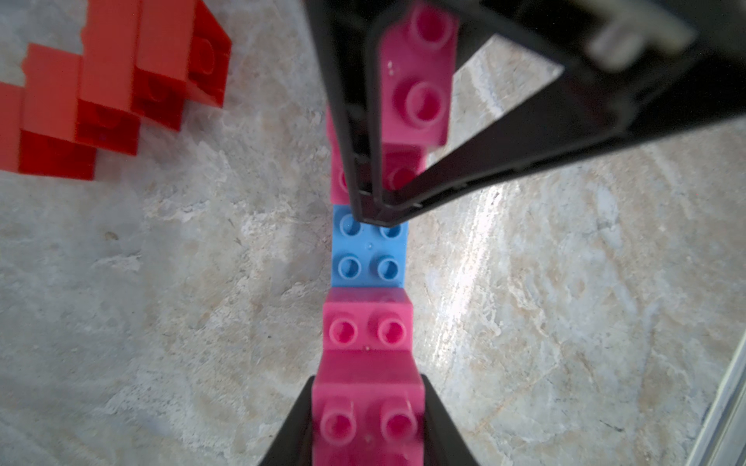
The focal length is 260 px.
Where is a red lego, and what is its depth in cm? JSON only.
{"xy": [185, 44], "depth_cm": 10.1}
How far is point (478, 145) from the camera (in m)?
0.062
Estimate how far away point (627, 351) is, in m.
0.166
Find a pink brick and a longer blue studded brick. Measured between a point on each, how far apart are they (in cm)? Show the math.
Pink brick: pixel (369, 389), depth ≈ 7.3 cm
Longer blue studded brick: pixel (369, 249), depth ≈ 10.6 cm
Gap across the image ≈ 3.5 cm
Depth gap = 10.6 - 7.3 = 3.3 cm
Total distance = √(gap across the image² + depth gap²) = √(3.5² + 3.3²) = 4.8 cm
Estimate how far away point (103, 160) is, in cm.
13.3
